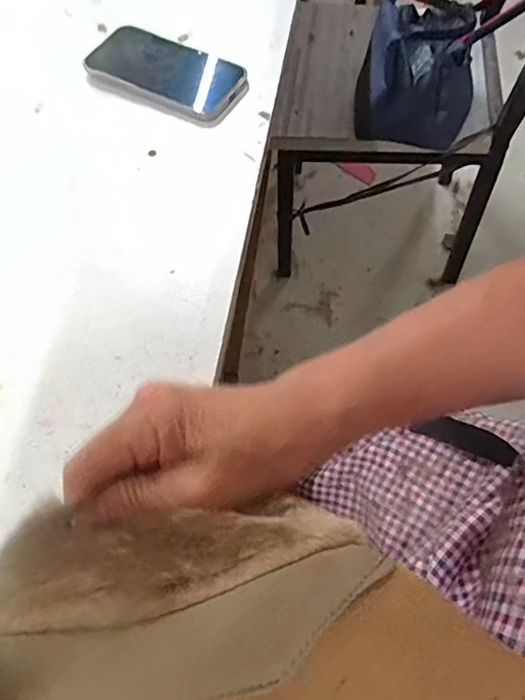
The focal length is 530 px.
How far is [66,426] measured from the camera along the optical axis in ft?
1.207

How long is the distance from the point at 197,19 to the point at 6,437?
475 mm

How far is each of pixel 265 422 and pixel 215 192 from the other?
277 mm

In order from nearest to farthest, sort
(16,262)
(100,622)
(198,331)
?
(100,622), (198,331), (16,262)

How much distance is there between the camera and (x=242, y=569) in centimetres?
15.4

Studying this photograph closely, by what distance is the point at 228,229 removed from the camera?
43.1cm

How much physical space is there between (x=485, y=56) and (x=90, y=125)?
773mm

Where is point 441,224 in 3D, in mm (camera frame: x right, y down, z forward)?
(435, -304, 1280)

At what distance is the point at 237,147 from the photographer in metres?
0.479

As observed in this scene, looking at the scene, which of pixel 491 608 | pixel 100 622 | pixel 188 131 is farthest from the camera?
pixel 188 131

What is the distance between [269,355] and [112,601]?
102.4 centimetres

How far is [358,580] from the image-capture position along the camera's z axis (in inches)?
6.39

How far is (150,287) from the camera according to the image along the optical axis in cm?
41.6

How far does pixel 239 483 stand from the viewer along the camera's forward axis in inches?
8.98

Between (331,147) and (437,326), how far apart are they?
68.3 cm

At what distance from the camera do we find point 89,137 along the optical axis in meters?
0.493

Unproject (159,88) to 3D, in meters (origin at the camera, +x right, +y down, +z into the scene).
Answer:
(-0.100, -0.255, 0.514)

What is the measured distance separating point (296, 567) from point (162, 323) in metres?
0.271

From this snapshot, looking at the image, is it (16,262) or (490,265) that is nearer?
(16,262)

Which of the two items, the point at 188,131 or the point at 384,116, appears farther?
the point at 384,116

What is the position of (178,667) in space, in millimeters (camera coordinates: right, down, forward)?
(-22, 82, 136)

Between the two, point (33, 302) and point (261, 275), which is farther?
point (261, 275)

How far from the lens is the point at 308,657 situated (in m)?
0.151
